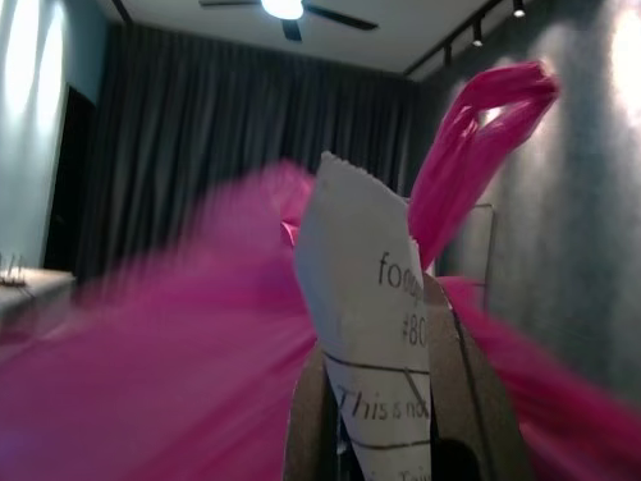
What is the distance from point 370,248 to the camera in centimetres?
6.6

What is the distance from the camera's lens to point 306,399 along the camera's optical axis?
0.069m

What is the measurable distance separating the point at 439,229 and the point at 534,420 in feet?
0.161

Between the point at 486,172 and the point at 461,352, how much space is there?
1.78 inches

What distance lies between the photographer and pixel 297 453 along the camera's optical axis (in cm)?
6.5

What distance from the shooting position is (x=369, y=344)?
66mm

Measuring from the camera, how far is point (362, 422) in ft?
0.209

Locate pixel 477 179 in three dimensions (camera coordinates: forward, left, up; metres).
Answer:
(0.106, -0.033, 0.013)

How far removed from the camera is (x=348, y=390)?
0.064 m

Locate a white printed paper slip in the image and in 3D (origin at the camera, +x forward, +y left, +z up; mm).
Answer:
(374, 331), at (67, -7, -12)

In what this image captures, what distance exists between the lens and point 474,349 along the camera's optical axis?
3.11 inches

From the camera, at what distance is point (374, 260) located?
67 mm

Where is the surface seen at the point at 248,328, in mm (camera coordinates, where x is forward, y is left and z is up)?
(131, 18, -22)

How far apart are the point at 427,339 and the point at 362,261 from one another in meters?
0.017
